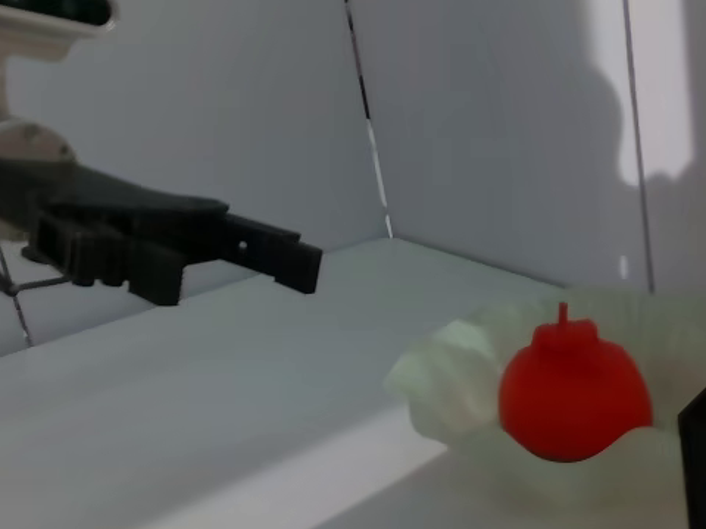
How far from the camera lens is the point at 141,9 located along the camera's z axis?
87.4 centimetres

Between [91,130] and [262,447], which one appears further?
[91,130]

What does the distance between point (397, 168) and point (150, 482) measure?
0.498 metres

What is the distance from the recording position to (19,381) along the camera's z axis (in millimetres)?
799

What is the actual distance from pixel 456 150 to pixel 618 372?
0.402m

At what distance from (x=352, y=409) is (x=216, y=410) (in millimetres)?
107

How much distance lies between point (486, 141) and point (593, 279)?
0.542 feet

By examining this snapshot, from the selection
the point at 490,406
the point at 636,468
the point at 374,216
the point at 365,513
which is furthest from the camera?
the point at 374,216

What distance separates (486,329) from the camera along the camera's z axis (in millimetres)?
590

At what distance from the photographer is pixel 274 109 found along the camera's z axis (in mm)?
951

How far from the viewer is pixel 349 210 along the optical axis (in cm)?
101.5

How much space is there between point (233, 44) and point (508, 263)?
359mm

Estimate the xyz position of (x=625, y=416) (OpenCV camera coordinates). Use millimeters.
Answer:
(150, 84, 488)

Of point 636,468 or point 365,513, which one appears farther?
point 365,513

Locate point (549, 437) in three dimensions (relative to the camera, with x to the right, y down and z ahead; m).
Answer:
(0.109, 0.096, 0.492)

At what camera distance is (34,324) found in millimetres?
903

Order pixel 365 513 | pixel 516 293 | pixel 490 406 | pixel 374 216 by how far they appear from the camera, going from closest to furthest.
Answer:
1. pixel 365 513
2. pixel 490 406
3. pixel 516 293
4. pixel 374 216

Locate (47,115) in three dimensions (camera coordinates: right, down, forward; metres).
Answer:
(-0.289, -0.142, 0.861)

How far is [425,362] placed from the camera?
55.7 centimetres

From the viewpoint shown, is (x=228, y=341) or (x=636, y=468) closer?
(x=636, y=468)

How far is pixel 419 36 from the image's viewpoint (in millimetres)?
852

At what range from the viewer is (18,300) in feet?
2.920

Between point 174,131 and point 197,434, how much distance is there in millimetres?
385
